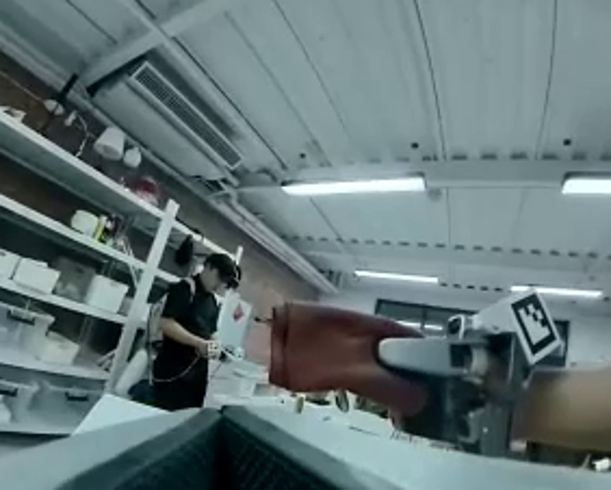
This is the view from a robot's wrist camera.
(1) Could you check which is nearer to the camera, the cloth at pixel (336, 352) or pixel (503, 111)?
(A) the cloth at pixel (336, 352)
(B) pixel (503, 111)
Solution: (A) the cloth at pixel (336, 352)
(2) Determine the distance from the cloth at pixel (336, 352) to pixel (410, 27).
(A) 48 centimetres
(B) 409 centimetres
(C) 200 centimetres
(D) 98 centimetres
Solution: (C) 200 centimetres
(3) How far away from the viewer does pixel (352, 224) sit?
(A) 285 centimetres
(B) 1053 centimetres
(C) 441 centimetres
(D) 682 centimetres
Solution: (C) 441 centimetres
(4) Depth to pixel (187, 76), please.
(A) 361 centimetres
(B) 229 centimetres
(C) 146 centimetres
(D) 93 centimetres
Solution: (B) 229 centimetres
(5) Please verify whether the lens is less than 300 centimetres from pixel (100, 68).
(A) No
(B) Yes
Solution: (B) Yes
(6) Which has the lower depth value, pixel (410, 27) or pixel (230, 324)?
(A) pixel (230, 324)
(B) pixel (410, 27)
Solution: (B) pixel (410, 27)
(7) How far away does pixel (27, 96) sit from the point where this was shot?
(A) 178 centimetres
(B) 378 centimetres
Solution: (A) 178 centimetres
